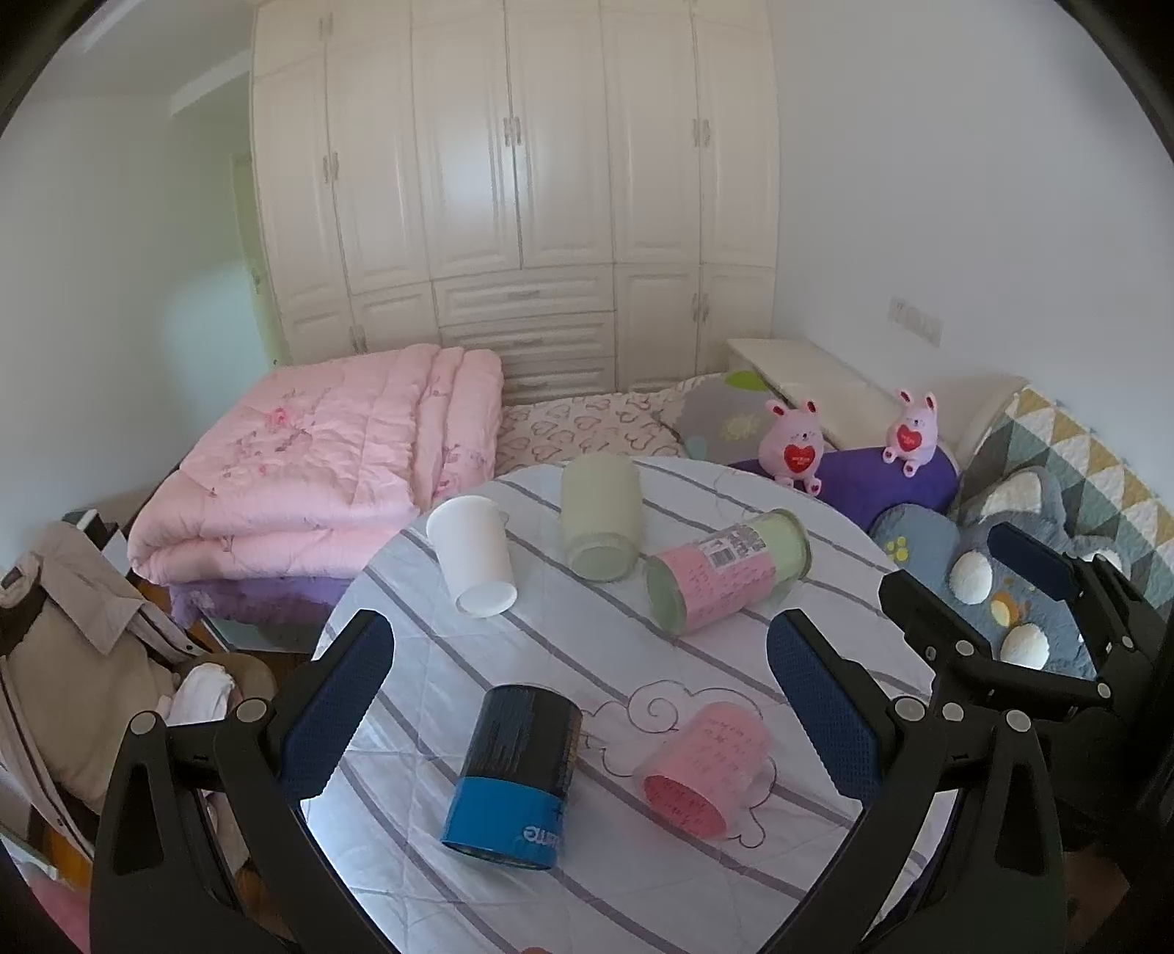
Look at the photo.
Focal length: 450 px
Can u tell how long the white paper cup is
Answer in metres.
about 0.106 metres
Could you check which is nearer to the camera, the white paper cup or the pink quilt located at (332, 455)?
the white paper cup
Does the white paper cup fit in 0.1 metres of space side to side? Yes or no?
yes
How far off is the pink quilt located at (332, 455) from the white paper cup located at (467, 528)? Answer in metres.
about 0.740 metres
